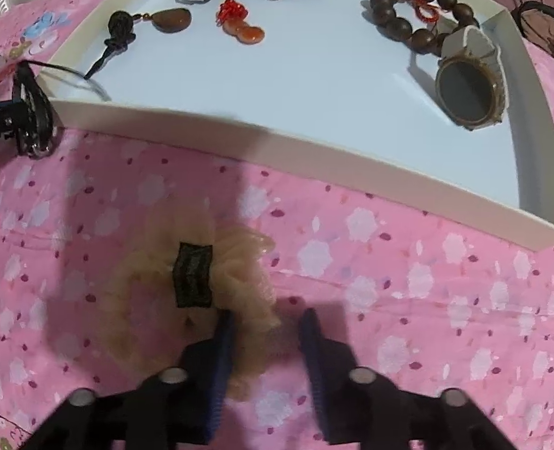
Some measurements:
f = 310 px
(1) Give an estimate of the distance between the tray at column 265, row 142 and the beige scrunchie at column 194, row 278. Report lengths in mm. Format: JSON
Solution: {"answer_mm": 69}
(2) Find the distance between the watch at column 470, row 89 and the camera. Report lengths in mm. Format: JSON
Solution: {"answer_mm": 150}
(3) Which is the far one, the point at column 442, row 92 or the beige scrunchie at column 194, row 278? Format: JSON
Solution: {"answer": "point at column 442, row 92"}
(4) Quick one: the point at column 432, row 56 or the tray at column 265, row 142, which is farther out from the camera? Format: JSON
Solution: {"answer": "point at column 432, row 56"}
